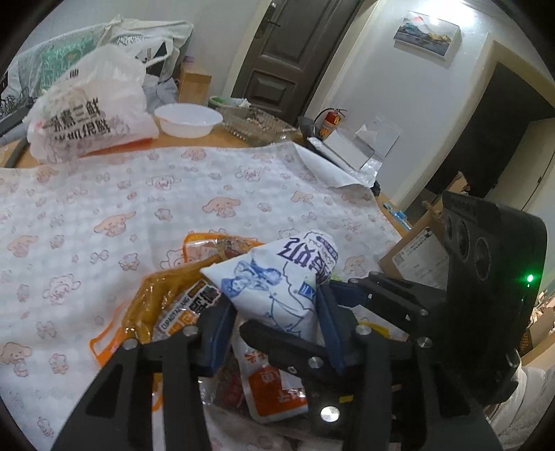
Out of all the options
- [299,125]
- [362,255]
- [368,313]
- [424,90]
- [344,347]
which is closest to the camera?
[344,347]

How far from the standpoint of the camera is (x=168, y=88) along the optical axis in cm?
86.8

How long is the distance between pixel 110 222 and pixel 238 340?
18.0 centimetres

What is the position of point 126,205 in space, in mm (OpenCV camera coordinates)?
(-171, -33, 197)

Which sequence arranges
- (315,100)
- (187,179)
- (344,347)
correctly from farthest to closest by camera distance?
(315,100), (187,179), (344,347)

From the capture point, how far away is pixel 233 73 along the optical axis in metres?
1.273

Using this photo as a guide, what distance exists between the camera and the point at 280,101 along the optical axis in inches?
73.23

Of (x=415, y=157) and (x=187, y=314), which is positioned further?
(x=415, y=157)

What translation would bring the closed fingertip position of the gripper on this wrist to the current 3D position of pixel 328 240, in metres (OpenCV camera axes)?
(0.035, -0.030, 0.010)

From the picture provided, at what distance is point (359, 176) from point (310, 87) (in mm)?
2031

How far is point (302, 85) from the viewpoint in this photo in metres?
1.785

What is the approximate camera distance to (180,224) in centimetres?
21.1

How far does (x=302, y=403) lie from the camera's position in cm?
10.7

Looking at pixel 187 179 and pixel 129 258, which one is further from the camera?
pixel 187 179

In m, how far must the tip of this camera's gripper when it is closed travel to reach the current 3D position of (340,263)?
0.158

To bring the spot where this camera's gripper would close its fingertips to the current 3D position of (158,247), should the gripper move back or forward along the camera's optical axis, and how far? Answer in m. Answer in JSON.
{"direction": "forward", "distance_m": 0.051}

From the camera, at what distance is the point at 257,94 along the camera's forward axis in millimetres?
1707

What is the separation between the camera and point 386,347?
0.064 metres

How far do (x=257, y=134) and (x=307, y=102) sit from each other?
6.634 feet

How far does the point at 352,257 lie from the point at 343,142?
25.7 cm

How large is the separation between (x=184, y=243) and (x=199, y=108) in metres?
0.363

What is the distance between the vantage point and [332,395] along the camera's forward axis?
6.5cm

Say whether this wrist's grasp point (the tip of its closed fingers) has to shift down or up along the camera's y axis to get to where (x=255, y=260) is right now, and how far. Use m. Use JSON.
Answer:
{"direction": "up", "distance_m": 0.021}

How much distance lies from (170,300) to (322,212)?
256 mm

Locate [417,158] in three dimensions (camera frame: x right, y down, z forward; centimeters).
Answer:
(109.2, -59.3, 130.5)

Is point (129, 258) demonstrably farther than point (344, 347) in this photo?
Yes

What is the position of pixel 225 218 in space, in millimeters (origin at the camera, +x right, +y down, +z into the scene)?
(-60, -19, 245)
